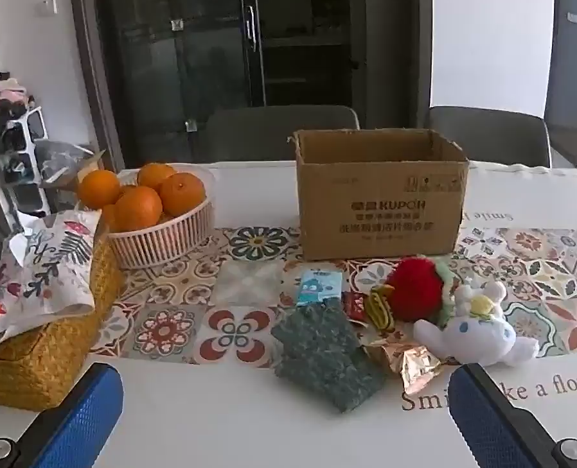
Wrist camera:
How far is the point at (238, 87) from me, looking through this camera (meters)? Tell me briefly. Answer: The range from the camera to the point at (238, 87) is 1.721 meters.
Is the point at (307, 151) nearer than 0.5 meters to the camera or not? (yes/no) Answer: No
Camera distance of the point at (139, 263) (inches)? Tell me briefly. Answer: The range from the camera to the point at (139, 263) is 22.6 inches.
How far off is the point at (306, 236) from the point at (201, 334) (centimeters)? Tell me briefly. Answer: A string stretched from the point at (201, 334) to the point at (306, 236) would measure 19.5 centimeters.
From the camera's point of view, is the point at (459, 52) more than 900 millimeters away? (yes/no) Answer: Yes
